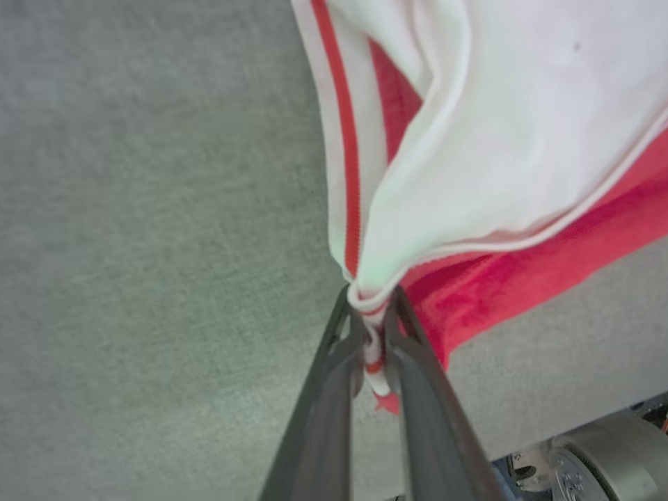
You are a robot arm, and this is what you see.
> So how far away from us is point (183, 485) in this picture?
5.4 in
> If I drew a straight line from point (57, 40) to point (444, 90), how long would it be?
3.8 in
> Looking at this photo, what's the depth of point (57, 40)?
3.4 in
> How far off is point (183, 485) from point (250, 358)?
2.6 in
